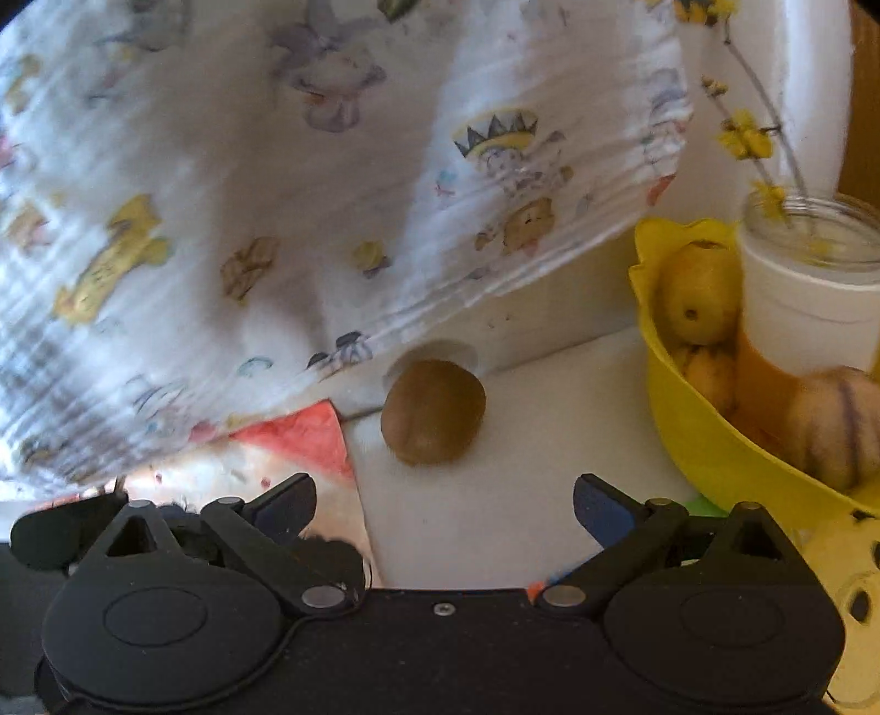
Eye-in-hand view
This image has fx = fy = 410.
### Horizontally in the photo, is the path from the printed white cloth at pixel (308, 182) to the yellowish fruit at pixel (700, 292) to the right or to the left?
Right

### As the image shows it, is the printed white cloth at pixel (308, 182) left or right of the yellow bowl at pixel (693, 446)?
Left

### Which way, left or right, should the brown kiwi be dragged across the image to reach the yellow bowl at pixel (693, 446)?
Right

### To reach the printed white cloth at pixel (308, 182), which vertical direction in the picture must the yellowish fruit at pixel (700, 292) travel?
Up

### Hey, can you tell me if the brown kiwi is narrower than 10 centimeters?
Yes

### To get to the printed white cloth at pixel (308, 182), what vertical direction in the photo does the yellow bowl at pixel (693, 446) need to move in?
Up

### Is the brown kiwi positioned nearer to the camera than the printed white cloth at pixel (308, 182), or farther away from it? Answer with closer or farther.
Farther

